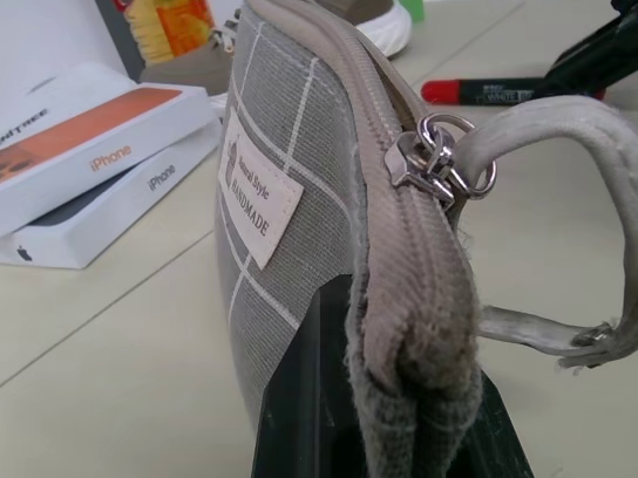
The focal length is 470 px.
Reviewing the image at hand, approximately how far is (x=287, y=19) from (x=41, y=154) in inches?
9.81

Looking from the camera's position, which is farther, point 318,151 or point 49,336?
point 49,336

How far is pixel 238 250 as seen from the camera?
5.47 inches

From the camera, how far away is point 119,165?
319 millimetres

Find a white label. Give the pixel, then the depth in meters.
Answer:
(260, 202), 0.130 meters

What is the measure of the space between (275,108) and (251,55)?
31mm

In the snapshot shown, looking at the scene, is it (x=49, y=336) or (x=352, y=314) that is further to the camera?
(x=49, y=336)

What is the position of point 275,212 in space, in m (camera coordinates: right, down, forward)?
(-0.012, -0.007, 0.123)

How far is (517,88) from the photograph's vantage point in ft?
1.006

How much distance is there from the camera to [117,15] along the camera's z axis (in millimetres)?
549

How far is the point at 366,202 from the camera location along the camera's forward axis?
0.072m

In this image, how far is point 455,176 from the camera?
7.0 centimetres

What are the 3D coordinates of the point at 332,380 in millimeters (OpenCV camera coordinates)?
(2, 19, 63)

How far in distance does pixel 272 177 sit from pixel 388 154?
5.5cm

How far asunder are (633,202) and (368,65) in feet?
0.199

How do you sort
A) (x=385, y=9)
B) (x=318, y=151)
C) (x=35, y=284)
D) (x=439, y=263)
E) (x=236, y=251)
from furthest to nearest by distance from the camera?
(x=385, y=9) > (x=35, y=284) > (x=236, y=251) > (x=318, y=151) > (x=439, y=263)

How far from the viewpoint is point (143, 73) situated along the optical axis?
1.412 ft

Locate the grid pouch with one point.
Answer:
[296, 189]

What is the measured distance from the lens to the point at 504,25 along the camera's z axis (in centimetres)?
49.9
